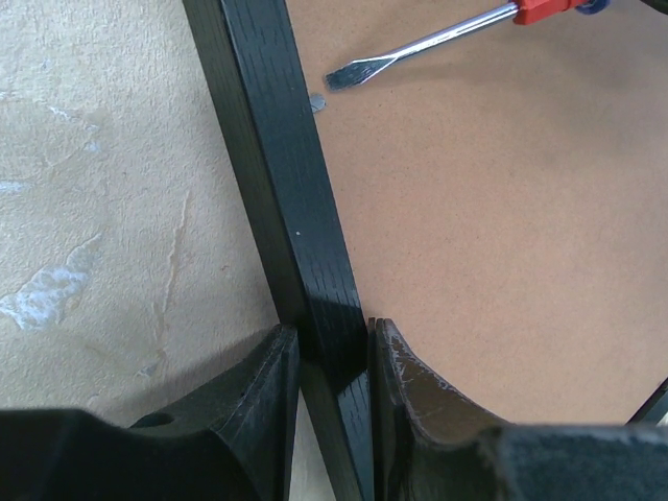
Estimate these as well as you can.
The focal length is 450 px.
my fingertips and the brown backing board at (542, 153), less than 60 mm apart? Yes or no?
no

